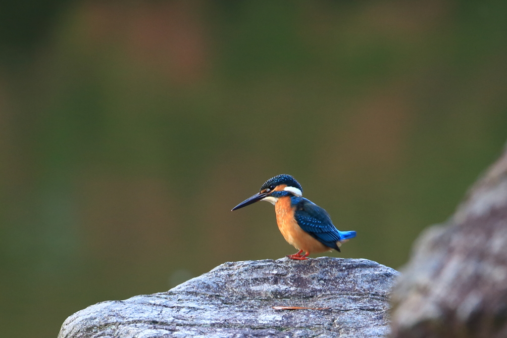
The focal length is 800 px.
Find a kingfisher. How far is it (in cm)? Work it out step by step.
Location: (299, 217)
Opposite edges: (262, 185), (339, 251)
Apparent span = sqrt((339 - 262)**2 + (251 - 185)**2) = 101 px
Real span ~ 9.7 cm
Distance from the camera = focal length * real span / apparent span = 800 * 9.7 / 101 = 76.8 cm
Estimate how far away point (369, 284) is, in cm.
68.6
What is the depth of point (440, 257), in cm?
44.3
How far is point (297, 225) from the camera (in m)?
0.761
